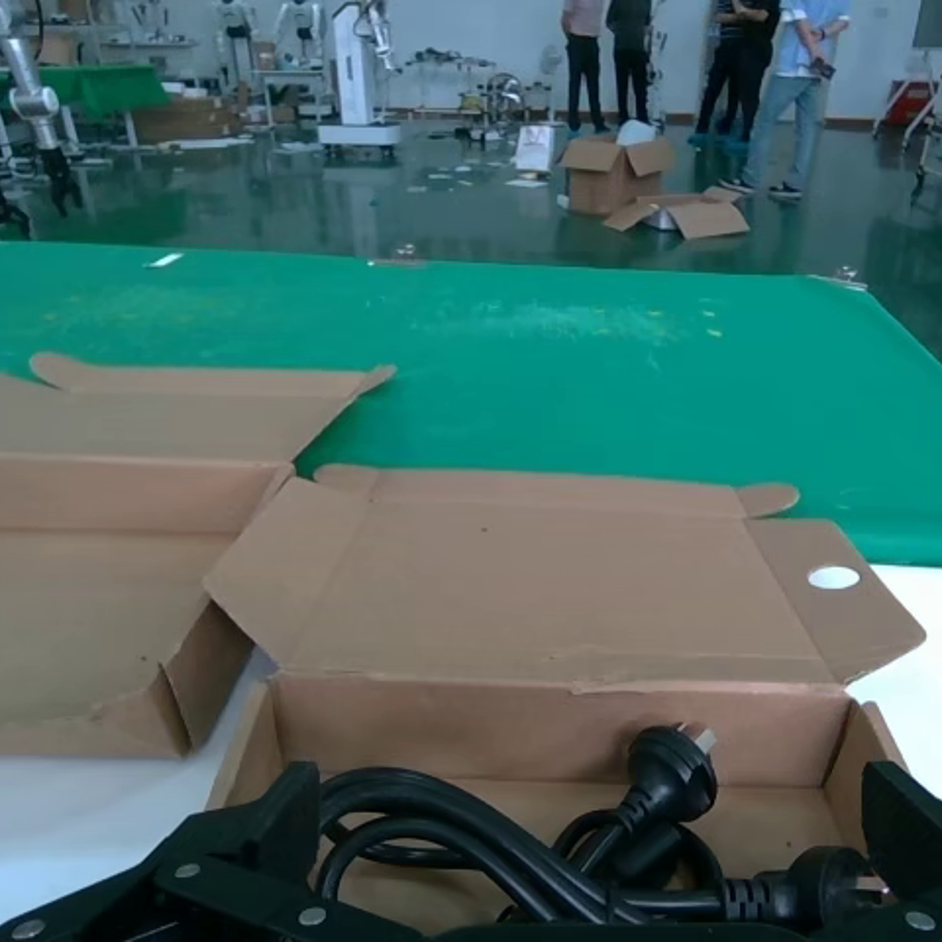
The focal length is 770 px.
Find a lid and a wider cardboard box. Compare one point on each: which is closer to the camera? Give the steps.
Lid: pixel (391, 574), depth ≈ 38.7 cm
Wider cardboard box: pixel (81, 499), depth ≈ 46.9 cm
Depths: 38.7 < 46.9
Closer: lid
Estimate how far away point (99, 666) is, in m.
0.376
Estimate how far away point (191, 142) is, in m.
6.007
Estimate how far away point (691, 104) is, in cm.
617.8
